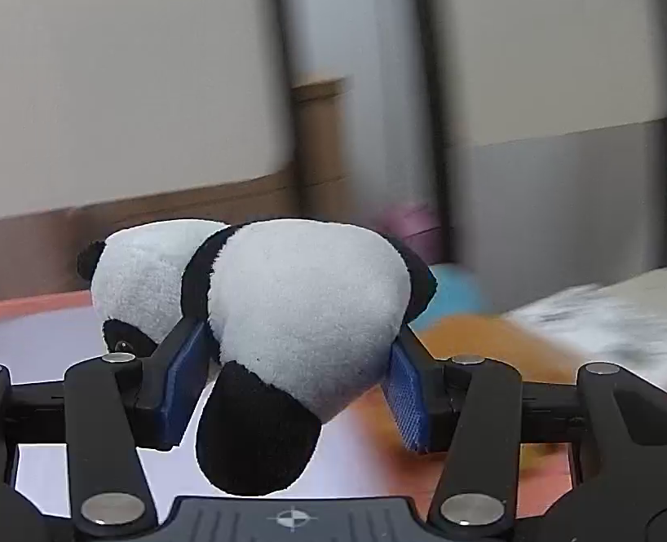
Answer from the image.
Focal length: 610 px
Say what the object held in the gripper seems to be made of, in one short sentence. It seems to be made of soft, plush fabric.
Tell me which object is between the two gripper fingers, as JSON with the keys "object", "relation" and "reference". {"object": "panda plush", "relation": "between", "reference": "gripper fingers"}
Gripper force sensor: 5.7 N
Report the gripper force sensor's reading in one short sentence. The gripper force sensor reads 5.7 N.
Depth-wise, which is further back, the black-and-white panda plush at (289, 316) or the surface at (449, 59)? surface at (449, 59)
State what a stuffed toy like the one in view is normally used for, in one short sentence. It is normally used for children to play with or cuddle.
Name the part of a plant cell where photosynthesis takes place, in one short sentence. Photosynthesis takes place in the chloroplasts.
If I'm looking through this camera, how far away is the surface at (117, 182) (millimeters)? 472
